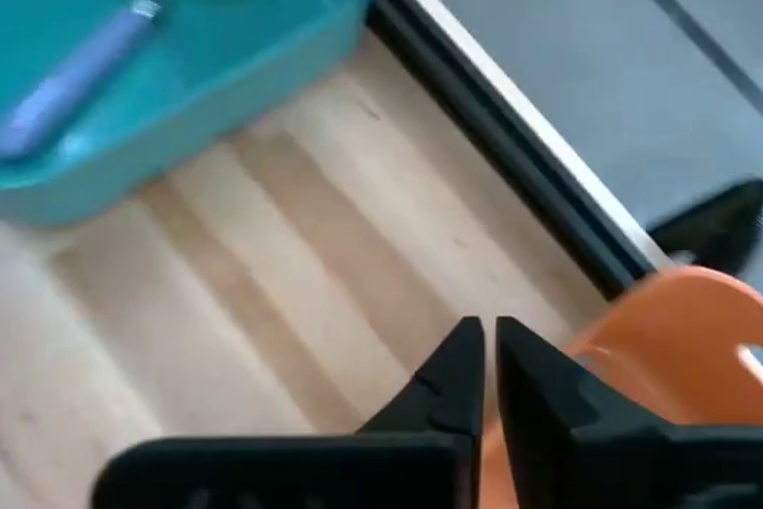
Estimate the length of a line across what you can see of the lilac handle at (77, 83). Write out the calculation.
Real span ≈ 1.8 cm
Edge pixels: (60, 65), (90, 96)
Apparent span = √((90 - 60)² + (96 - 65)²) = 43 px
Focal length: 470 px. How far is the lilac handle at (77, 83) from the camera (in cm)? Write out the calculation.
Distance from the camera = focal length · real span / apparent span = 470 · 1.8 / 43 = 19.7 cm
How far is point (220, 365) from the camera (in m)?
0.192
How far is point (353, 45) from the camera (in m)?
0.225
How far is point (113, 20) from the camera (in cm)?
21.2
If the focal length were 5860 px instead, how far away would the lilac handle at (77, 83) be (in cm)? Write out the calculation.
Distance from the camera = focal length · real span / apparent span = 5860 · 1.8 / 43 = 245.3 cm
